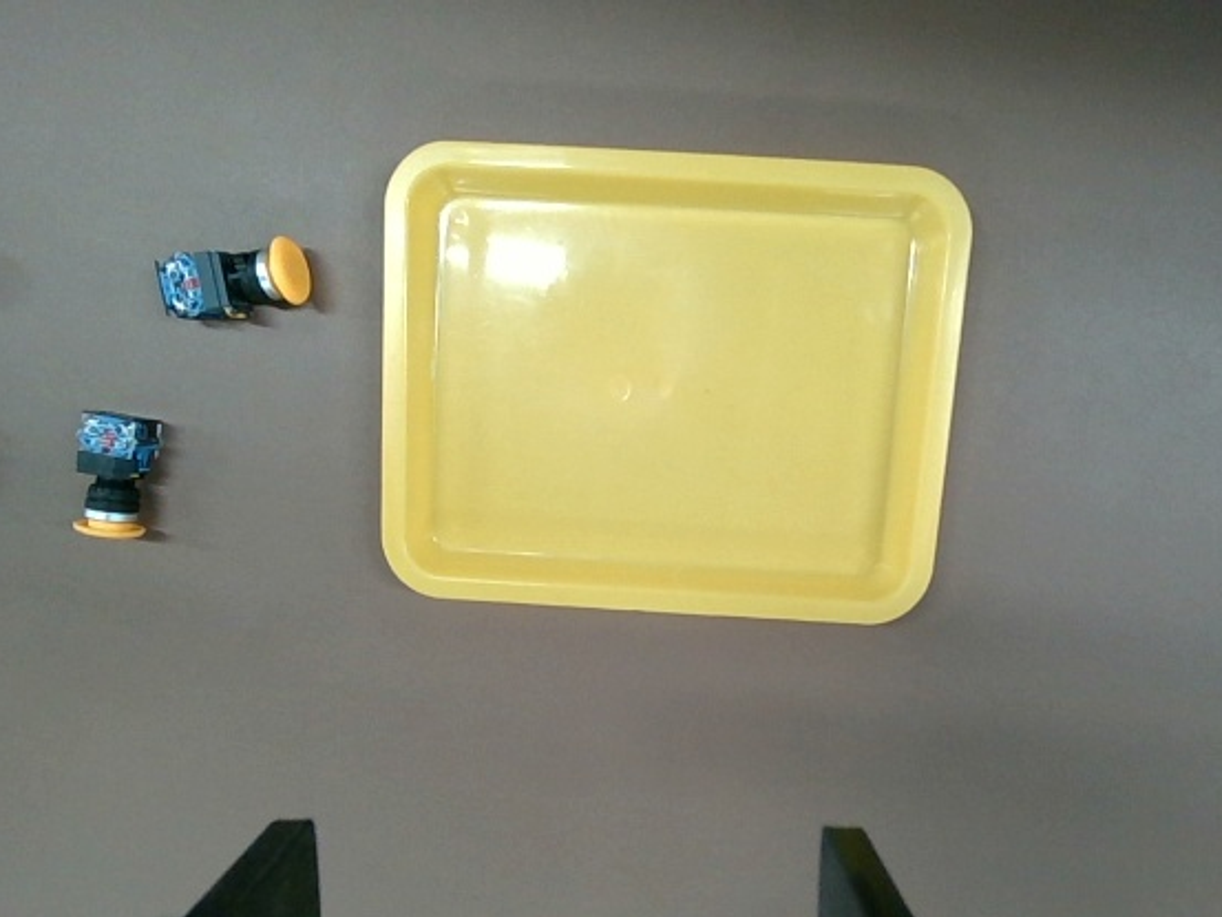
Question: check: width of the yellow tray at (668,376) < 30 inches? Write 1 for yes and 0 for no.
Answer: 1

